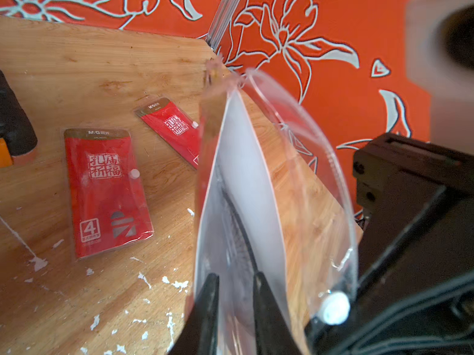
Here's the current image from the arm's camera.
Quick one: lateral offset from the jaws to the red packet near (112, 222), in cm? No need to be exact.
14 centimeters to the left
How far does the arm still need to advance before the fingertips are even with the red packet near (112, 222), in cm? No need to be exact.
13 centimeters
